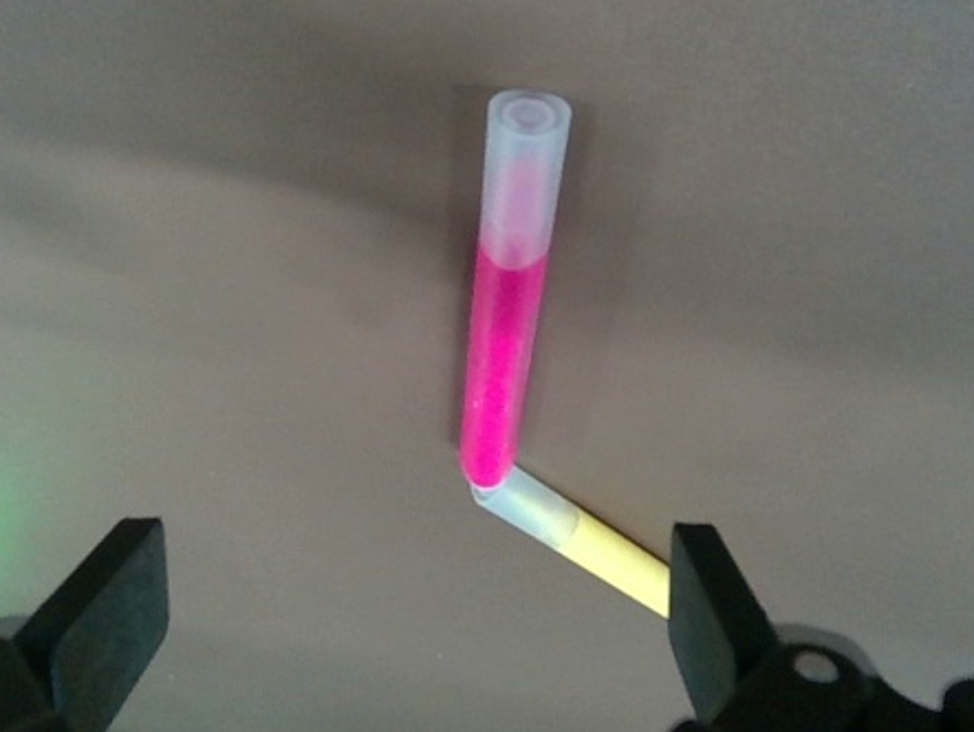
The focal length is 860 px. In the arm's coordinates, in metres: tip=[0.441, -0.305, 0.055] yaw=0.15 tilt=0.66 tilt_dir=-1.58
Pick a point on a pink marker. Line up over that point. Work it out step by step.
Pink marker: at (507, 351)
Where the gripper would land: (459, 327)
Error right in the image ≈ 0.012 m
Error up in the image ≈ 0.001 m
Image right, in the arm's axes = (cos(yaw), sin(yaw)) = (cos(0.15), sin(0.15)) = (0.989, 0.149)
Image up, in the arm's axes = (-sin(yaw), cos(yaw)) = (-0.149, 0.989)
Move = error right · image right + error up · image up = 0.012 · (0.989, 0.149) + 0.001 · (-0.149, 0.989) = (0.012, 0.003) m
New position = tip + move = (0.441, -0.305) + (0.012, 0.003) = (0.453, -0.302) m
Length of the move = √(0.012² + 0.003²) = 0.012 m
Lined up before the move (within 0.02 m)? 0.012 < 0.02, so yes
